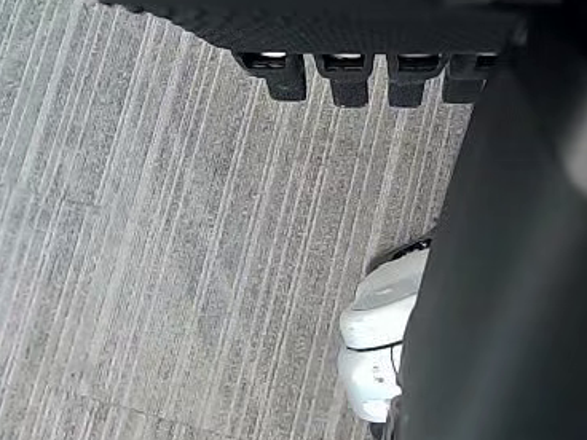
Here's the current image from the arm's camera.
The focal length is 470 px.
1. How much distance separates the camera from the spot at pixel (474, 381)?
A) 3.1 centimetres B) 5.9 centimetres
B
2. depth from camera for the spot at pixel (114, 158)
A) 68.0 centimetres B) 37.3 centimetres C) 124.2 centimetres D) 20.4 centimetres
A
3. What's the depth to the spot at pixel (0, 407)?
A) 678.6 centimetres B) 316.9 centimetres C) 69.1 centimetres D) 148.0 centimetres
C
4. What depth does the camera see the spot at pixel (45, 155) at?
A) 266.1 centimetres B) 69.6 centimetres C) 136.1 centimetres
B
5. I'm wondering how far the spot at pixel (99, 5) is from the spot at pixel (45, 155).
A) 22.0 centimetres B) 35.1 centimetres C) 56.0 centimetres D) 89.4 centimetres
A
